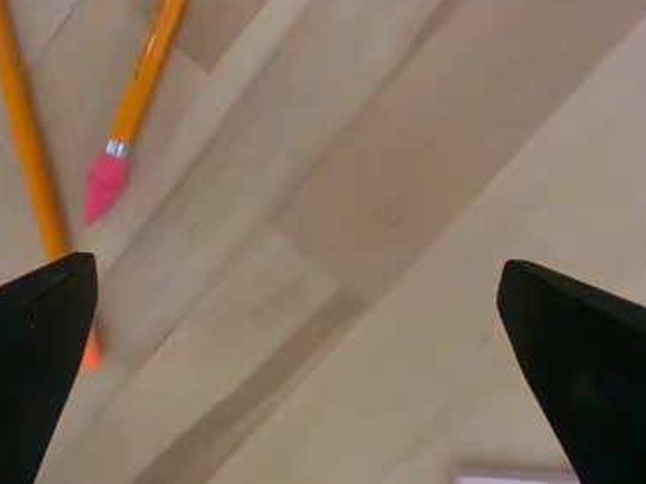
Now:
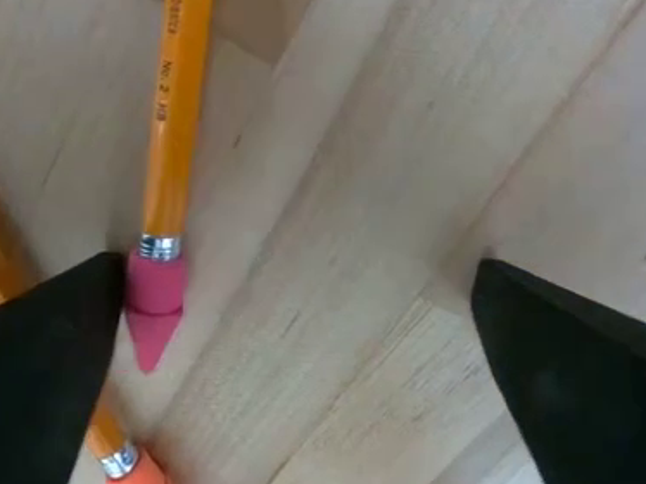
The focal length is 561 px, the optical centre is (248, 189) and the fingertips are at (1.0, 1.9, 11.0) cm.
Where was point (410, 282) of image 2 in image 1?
[263, 213]
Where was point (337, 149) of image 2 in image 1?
[229, 128]
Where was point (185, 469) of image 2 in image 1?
[107, 322]
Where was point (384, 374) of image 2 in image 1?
[238, 275]
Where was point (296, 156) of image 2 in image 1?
[207, 127]
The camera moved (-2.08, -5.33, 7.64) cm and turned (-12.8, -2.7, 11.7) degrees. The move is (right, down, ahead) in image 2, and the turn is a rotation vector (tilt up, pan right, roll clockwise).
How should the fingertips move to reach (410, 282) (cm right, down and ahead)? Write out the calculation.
Same point in image 1: (263, 213)
Lens distortion: small
With the camera's turn undone = (263, 213) rotated by (12.8, 2.7, -11.7) degrees = (282, 81)
Shift in y = 81 − 282 = -201 px
Pixels from centre = 81 − 189 = -108 px
Depth = (focal length × move down − pixels from centre × move ahead) ÷ shift = (561 × (-5.33) − (-108) × 7.64) ÷ (-201) = (-2990.13 − (-825.12)) ÷ (-201) = -2165.01 ÷ (-201) = 10.8 cm
Right of the camera = (x − centre x) × depth ÷ focal length = (410 − 248) × 10.8 ÷ 561 = 3.1 cm
Down from the camera = (y − centre y) × depth ÷ focal length = (282 − 189) × 10.8 ÷ 561 = 1.8 cm
From the fingertips = (right, down, depth) − fingertips = (3.1, 1.8, 10.8) − (1.0, 1.9, 11.0) = (2.1, -0.1, -0.2) cm
Between the fingers? maybe
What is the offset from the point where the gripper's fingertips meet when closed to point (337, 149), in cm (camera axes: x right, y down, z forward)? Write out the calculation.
Same point in image 1: (229, 128)
Lens distortion: small
With the camera's turn undone = (229, 128) rotated by (12.8, 2.7, -11.7) degrees = (229, 0)
Shift in y = 0 − 149 = -149 px
Pixels from centre = 0 − 189 = -189 px
Depth = (focal length × move down − pixels from centre × move ahead) ÷ shift = (561 × (-5.33) − (-189) × 7.64) ÷ (-149) = (-2990.13 − (-1443.96)) ÷ (-149) = -1546.17 ÷ (-149) = 10.4 cm
Right of the camera = (x − centre x) × depth ÷ focal length = (337 − 248) × 10.4 ÷ 561 = 1.6 cm
Down from the camera = (y − centre y) × depth ÷ focal length = (149 − 189) × 10.4 ÷ 561 = -0.7 cm
From the fingertips = (right, down, depth) − fingertips = (1.6, -0.7, 10.4) − (1.0, 1.9, 11.0) = (0.6, -2.6, -0.6) cm
Between the fingers? no
